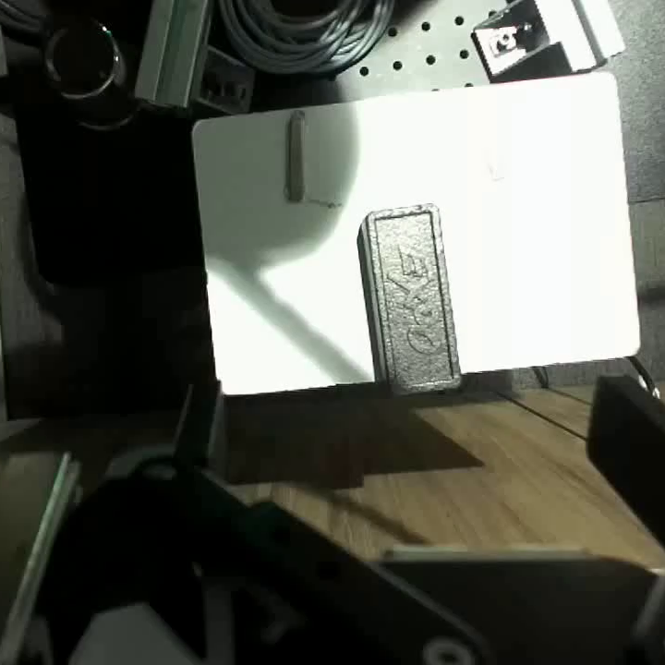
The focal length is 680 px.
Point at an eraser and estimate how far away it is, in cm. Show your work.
Location: (413, 300)
Endpoints: (396, 208), (419, 392)
Span in the image = sqrt((419 - 396)**2 + (392 - 208)**2) = 185 px
Real span ~ 12.8 cm
Distance = focal length * real span / span in the image = 680 * 12.8 / 185 = 47.0 cm
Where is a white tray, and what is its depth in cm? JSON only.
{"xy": [550, 296], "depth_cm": 47.3}
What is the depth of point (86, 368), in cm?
136.2
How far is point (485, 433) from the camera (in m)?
0.985
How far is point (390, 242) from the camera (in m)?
0.470
